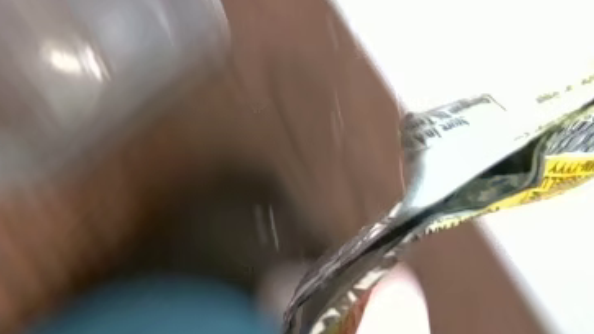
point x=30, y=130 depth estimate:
26 cm
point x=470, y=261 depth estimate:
47 cm
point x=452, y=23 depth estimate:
40 cm
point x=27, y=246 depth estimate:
25 cm
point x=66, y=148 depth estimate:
27 cm
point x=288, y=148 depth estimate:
37 cm
